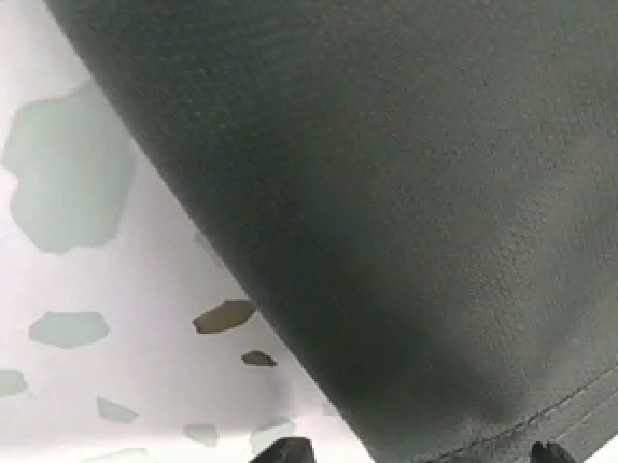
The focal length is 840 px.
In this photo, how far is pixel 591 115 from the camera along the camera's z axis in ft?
0.372

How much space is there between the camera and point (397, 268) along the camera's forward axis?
12.6 centimetres

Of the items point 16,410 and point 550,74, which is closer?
point 550,74

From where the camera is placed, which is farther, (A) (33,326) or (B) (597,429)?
(B) (597,429)

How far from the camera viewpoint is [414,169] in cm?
11.5

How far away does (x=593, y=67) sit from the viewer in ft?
0.354

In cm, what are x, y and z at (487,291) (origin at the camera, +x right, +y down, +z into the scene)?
(2.8, 0.9, 13.1)

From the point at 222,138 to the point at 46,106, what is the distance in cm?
2.1

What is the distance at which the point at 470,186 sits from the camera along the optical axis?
4.65 inches

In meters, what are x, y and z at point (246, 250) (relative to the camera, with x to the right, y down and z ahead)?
(-0.008, 0.003, 0.120)

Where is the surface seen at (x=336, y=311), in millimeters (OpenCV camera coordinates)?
(4, 12, 131)

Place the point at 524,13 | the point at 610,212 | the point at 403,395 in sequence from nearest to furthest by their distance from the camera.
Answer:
the point at 524,13 < the point at 610,212 < the point at 403,395

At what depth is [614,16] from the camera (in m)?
0.103

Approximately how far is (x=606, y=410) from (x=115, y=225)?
0.314 feet

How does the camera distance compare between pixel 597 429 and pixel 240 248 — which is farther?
pixel 597 429

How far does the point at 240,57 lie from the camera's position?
0.100 m

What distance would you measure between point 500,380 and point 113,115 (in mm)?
78

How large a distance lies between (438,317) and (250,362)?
3.4cm

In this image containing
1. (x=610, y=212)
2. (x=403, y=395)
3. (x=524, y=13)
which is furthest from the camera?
(x=403, y=395)

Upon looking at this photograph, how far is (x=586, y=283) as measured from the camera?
13.5cm

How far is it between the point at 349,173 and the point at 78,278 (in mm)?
42

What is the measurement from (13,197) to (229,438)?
6.4 centimetres

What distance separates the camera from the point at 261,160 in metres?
0.110
